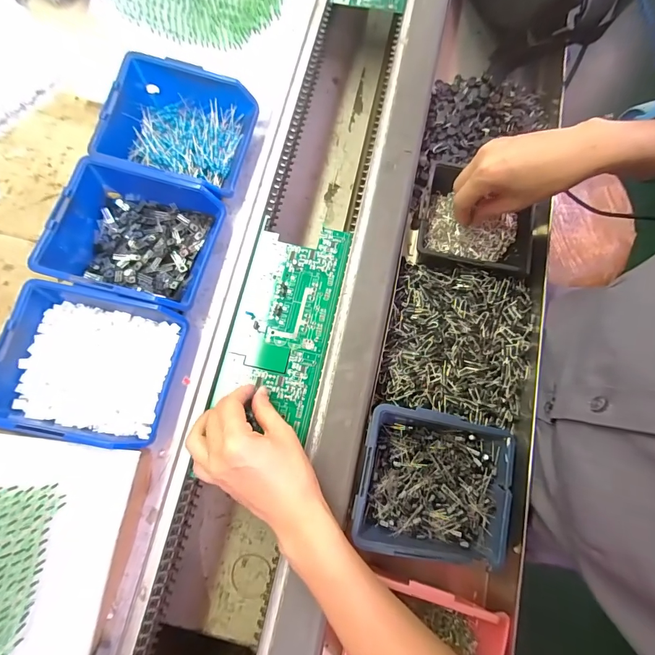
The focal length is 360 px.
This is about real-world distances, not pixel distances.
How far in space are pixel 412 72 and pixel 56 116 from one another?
0.409m

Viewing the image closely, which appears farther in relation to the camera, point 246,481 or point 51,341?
point 51,341

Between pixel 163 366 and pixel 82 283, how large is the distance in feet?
0.311

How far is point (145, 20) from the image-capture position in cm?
40.9

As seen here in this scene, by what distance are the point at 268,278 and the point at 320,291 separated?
5.5 cm

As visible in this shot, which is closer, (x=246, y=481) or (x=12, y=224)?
(x=246, y=481)

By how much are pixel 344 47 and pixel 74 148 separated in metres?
0.427

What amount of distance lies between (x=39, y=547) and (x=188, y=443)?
118 millimetres

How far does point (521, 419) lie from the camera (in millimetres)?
364

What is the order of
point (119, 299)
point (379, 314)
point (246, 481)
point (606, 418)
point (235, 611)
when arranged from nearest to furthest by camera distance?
1. point (606, 418)
2. point (246, 481)
3. point (119, 299)
4. point (379, 314)
5. point (235, 611)

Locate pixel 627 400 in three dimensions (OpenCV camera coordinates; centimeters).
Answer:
(17.9, 4.3, 21.5)

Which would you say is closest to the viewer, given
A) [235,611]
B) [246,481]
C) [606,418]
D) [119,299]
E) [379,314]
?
[606,418]

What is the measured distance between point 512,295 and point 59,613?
1.542 feet

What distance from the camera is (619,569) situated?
0.669 feet

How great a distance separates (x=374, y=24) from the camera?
1.854 ft

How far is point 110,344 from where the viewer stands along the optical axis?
0.325 meters

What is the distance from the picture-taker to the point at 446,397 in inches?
14.64

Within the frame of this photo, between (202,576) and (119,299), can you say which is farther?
(202,576)

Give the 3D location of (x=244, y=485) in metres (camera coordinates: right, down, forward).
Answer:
(-0.061, 0.116, 0.267)

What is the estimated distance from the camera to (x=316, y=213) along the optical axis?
50.6 centimetres

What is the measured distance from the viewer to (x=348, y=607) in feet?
0.821

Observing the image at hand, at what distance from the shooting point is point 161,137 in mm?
376

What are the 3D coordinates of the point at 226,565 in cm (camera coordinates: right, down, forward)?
(-11.2, 26.2, 40.4)
